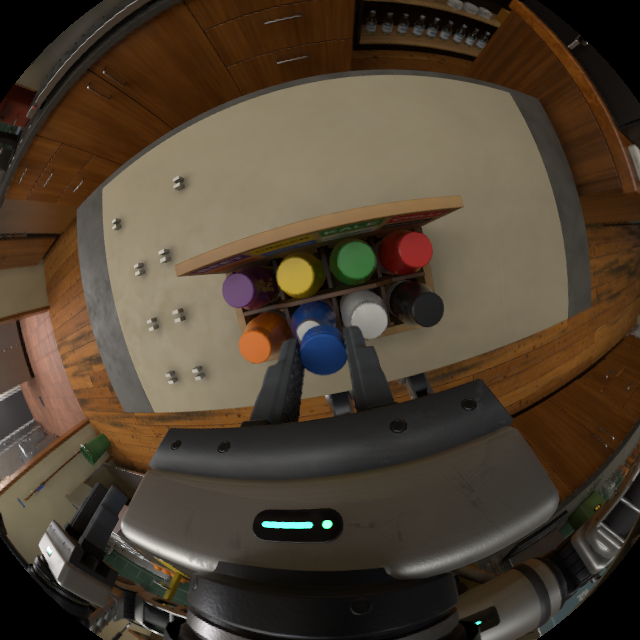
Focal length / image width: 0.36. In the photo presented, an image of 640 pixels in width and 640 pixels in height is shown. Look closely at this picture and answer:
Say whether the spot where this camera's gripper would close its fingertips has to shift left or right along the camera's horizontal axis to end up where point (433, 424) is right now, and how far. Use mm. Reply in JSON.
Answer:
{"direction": "right", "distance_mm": 26}

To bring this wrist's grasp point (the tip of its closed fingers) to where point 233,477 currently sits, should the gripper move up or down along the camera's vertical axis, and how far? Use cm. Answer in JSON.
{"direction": "down", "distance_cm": 2.4}

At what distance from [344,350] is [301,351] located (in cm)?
2.6

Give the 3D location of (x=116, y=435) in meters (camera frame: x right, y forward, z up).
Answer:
(-2.096, 1.532, -1.190)

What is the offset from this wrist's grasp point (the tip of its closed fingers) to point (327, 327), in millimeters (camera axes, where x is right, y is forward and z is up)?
(2, -9, 12)

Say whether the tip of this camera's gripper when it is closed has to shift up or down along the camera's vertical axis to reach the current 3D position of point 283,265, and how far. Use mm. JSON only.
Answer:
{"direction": "up", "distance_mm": 59}

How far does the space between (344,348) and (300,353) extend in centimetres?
2.6

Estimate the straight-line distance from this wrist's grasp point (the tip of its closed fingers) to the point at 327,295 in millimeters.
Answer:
69

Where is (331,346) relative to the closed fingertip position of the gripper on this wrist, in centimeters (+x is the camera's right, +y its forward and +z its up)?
(0.4, -1.6, 0.1)

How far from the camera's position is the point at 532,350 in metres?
1.13

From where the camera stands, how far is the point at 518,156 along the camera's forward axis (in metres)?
0.21

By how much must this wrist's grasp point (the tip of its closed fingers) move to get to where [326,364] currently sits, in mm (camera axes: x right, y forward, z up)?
(2, -11, -10)

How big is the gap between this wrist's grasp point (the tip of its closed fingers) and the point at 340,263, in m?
0.06

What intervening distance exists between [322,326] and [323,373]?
3.0 centimetres

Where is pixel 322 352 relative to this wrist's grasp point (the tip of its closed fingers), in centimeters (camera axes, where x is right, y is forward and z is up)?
(-0.1, -1.4, -0.2)

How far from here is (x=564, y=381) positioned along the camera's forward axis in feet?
3.79

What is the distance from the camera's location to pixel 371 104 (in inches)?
8.75

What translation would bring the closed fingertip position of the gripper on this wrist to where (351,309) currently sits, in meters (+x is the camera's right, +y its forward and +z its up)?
(0.025, 0.048, 0.026)

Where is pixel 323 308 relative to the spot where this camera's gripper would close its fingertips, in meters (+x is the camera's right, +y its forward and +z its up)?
(0.001, 0.056, 0.027)

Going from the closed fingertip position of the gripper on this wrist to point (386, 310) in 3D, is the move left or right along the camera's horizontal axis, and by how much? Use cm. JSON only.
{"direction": "right", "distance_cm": 5.9}
